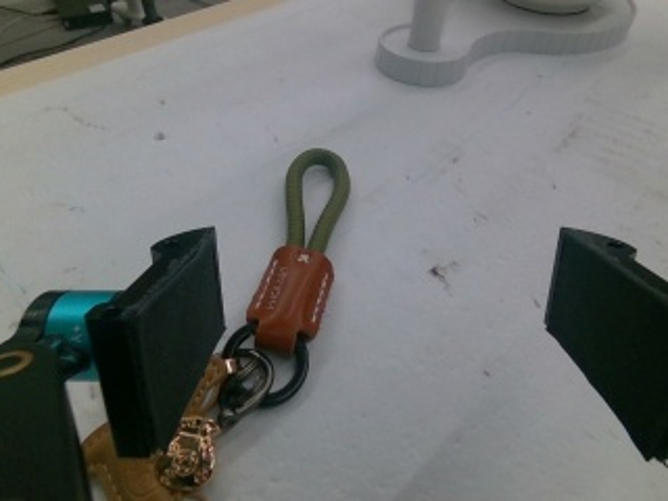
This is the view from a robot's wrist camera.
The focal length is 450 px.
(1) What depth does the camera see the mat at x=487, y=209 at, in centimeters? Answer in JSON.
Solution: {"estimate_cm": 20.3}
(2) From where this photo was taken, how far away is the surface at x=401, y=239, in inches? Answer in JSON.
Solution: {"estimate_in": 7.5}
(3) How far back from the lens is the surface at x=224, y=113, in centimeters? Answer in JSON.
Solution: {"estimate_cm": 24.9}
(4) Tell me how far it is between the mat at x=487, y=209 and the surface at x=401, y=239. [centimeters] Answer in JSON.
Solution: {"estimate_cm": 4.5}
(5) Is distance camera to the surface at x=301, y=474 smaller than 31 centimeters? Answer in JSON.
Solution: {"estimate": true}
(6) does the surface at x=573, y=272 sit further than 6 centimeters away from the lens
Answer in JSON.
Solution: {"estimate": true}
